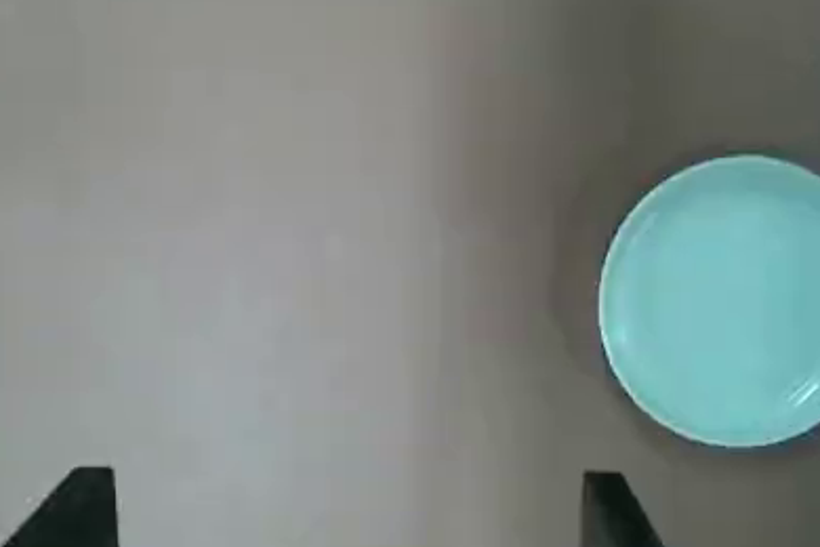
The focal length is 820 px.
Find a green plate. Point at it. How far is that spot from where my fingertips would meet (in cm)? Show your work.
Where the fingertips would meet: at (353, 484), depth: about 15.6 cm
Green plate: at (743, 301), depth: about 57.4 cm
Forward = object depth - fingertip depth = 57.4 - 15.6 = 41.8 cm
Right of the fingertips: about 25.3 cm
Down from the fingertips: about 0.7 cm
Total distance = sqrt(forward^2 + right^2 + down^2) = sqrt(41.8^2 + 25.3^2 + 0.7^2) = 48.9 cm
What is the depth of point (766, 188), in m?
0.564
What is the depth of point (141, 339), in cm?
57.8
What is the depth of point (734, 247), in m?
0.572
